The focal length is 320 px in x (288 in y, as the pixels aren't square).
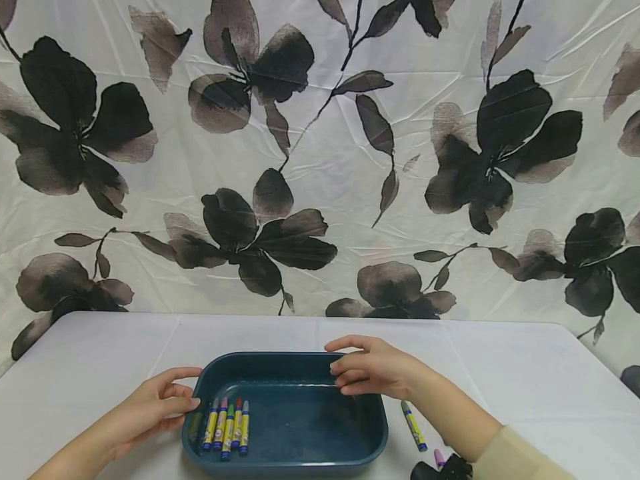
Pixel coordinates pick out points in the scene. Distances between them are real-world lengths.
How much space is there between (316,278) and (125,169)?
36.9cm

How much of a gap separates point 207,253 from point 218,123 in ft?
0.805

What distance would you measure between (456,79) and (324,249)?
336 millimetres

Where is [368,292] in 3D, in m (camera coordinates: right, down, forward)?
(0.093, 0.111, 0.623)

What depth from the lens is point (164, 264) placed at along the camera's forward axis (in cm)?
57.3

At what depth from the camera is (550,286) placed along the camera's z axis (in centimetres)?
63.3

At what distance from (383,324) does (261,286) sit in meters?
0.253

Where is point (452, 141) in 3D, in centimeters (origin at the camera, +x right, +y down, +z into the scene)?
(19.4, -16.1, 48.2)

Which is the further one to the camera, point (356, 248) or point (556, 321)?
point (556, 321)

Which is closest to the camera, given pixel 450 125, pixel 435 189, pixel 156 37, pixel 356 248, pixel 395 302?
pixel 156 37

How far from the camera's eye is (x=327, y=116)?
0.444m

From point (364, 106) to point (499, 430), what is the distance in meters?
0.431

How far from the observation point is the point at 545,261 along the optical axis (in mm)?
602

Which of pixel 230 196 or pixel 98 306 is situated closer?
pixel 230 196

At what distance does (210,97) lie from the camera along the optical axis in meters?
0.426

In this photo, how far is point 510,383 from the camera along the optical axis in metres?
0.534

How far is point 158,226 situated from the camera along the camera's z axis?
0.534 meters

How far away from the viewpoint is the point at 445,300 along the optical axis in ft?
2.131

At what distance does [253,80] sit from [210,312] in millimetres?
463

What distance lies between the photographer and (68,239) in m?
0.553

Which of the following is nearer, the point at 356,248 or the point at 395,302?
the point at 356,248

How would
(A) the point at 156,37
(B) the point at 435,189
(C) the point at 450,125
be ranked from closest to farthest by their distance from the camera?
(A) the point at 156,37 < (C) the point at 450,125 < (B) the point at 435,189

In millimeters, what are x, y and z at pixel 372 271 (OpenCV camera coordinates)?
(97, 64, 600)
